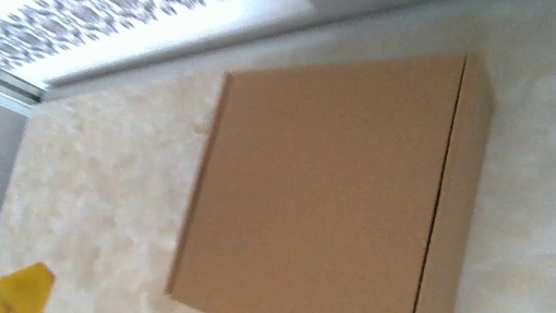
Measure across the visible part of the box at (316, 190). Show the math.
Real span ≈ 15.6 cm
Endpoints: (203, 159), (466, 232)
Apparent span = √((466 - 203)² + (232 - 159)²) = 273 px
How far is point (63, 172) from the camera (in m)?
0.50
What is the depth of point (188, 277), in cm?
26.2
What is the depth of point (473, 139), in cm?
20.2
